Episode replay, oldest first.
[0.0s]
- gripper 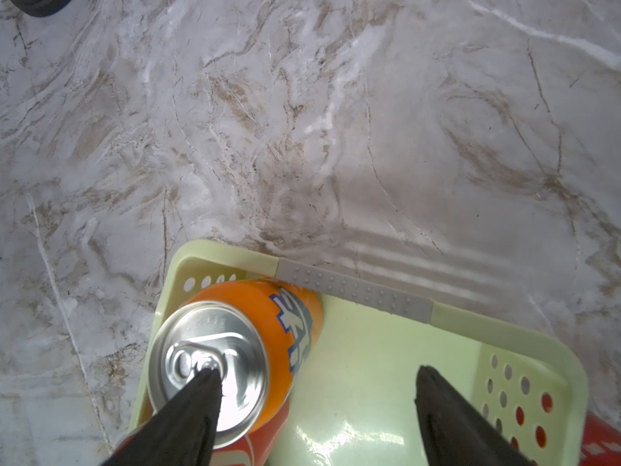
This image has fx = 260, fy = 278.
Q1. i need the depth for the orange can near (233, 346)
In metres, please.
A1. Somewhere near 0.110 meters.

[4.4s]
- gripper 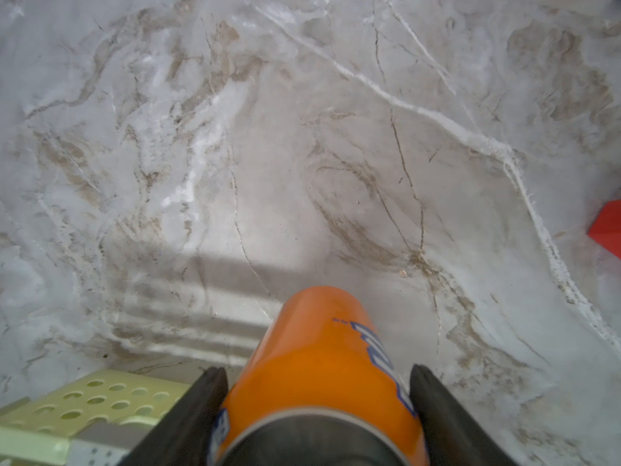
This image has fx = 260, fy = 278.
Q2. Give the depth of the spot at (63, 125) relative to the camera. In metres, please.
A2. 0.209 meters, roughly.

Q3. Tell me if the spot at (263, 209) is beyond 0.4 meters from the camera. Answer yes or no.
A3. no

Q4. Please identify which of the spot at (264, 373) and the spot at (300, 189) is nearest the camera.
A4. The closer one is the spot at (264, 373).

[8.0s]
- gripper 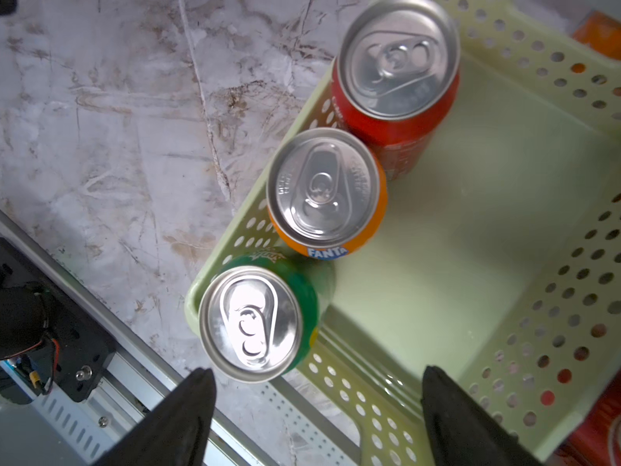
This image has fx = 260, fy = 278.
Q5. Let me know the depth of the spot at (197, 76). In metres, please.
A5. I'd estimate 0.272 meters.

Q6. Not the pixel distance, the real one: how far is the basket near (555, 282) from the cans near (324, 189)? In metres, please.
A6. It's about 0.187 meters.

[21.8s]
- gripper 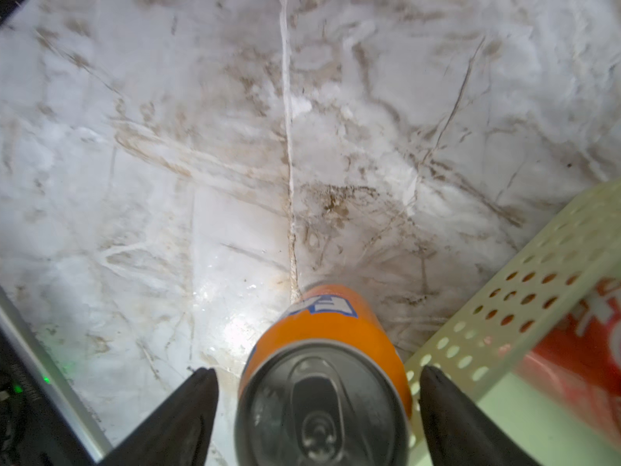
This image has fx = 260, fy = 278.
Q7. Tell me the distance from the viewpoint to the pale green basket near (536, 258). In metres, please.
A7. The pale green basket near (536, 258) sits about 0.152 meters away.

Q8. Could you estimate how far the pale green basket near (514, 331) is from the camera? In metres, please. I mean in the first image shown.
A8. 0.112 meters, roughly.

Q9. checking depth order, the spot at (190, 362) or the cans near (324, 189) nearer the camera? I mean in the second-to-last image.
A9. The nearer one is the cans near (324, 189).

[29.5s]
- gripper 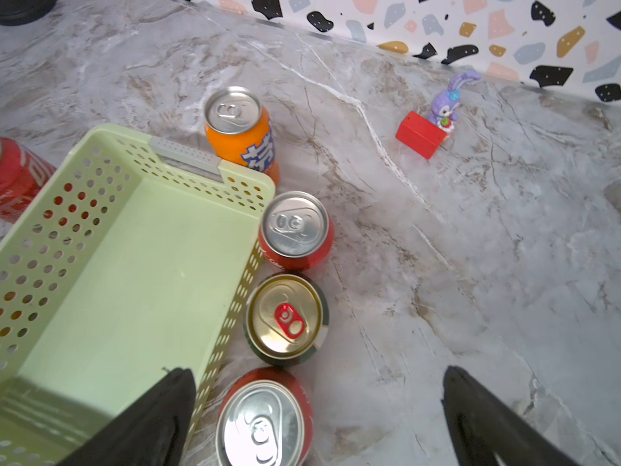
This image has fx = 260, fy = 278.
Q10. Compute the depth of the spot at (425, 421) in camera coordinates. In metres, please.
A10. About 0.262 meters from the camera.

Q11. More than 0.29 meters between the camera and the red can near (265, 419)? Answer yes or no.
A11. no

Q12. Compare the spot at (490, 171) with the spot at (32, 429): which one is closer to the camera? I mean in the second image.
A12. It looks like the spot at (32, 429) is nearer.

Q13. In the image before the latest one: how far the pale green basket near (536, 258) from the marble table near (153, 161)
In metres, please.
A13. 0.283 meters or so.

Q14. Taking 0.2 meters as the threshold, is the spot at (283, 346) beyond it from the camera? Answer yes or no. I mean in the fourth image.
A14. no

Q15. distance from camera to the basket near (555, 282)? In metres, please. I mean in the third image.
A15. It's 0.182 meters away.

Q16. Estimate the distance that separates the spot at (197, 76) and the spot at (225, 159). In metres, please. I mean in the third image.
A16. I'd say 0.088 meters.

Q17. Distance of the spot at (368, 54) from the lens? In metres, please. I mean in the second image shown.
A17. Looks like 0.200 meters.

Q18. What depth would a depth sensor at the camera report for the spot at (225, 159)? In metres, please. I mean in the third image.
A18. That's 0.264 meters.

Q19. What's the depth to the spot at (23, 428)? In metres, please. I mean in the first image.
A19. 0.276 meters or so.

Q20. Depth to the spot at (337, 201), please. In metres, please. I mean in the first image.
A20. 0.221 meters.

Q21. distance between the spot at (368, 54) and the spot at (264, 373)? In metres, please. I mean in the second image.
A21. 0.215 meters

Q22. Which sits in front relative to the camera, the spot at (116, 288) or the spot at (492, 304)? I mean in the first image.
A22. Should be the spot at (492, 304).

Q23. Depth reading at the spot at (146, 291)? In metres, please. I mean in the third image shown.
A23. The spot at (146, 291) sits about 0.278 meters away.

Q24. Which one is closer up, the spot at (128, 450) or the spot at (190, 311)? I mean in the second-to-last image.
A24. The spot at (128, 450), I think.

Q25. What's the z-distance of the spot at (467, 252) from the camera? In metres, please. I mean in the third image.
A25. About 0.215 meters.

